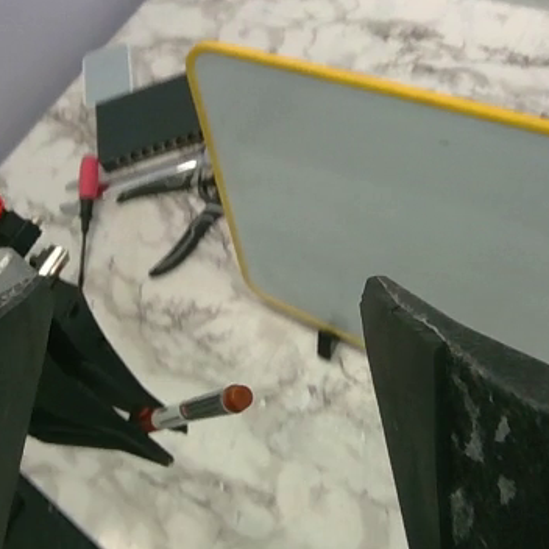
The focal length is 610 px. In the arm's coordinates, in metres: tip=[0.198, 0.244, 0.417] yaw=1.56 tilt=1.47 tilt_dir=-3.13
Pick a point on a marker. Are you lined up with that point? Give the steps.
Marker: pixel (225, 401)
Spot straight below the gripper: (373, 514)
Offset right in the picture: about -0.026 m
Offset up in the picture: about 0.005 m
Picture right, in the arm's axes = (cos(yaw), sin(yaw)) = (cos(1.56), sin(1.56)) = (0.011, 1.000)
Picture up, in the arm's axes = (-sin(yaw), cos(yaw)) = (-1.000, 0.011)
Move = offset right * picture right + offset up * picture up = -0.026 * (0.011, 1.000) + 0.005 * (-1.000, 0.011) = (-0.005, -0.026) m
New position = tip + move = (0.198, 0.244) + (-0.005, -0.026) = (0.193, 0.218) m
Distance to move = sqrt((-0.005)^2 + (-0.026)^2) = 0.026 m
Lined up (within 0.02 m)? 0.026 >= 0.02, so no
